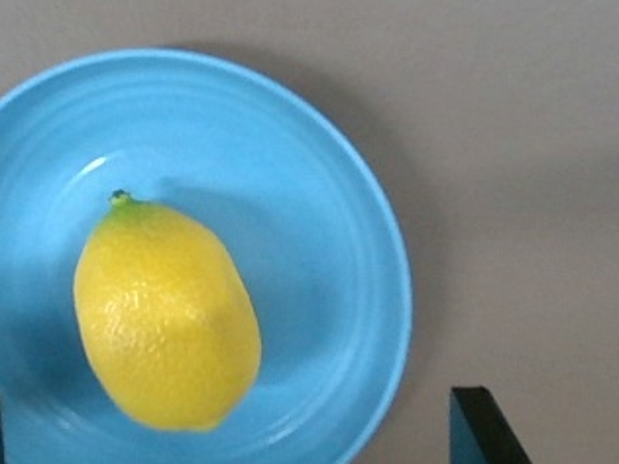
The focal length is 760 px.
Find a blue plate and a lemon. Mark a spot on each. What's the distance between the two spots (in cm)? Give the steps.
Blue plate: at (187, 130), depth ≈ 30.2 cm
Lemon: at (166, 317), depth ≈ 26.1 cm
Gap across the image ≈ 6.4 cm
Depth gap = 30.2 - 26.1 = 4.1 cm
Distance = √(gap across the image² + depth gap²) = √(6.4² + 4.1²) = 7.6 cm
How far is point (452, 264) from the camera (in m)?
0.311
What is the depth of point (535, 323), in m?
0.311
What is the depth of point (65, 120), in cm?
30.0
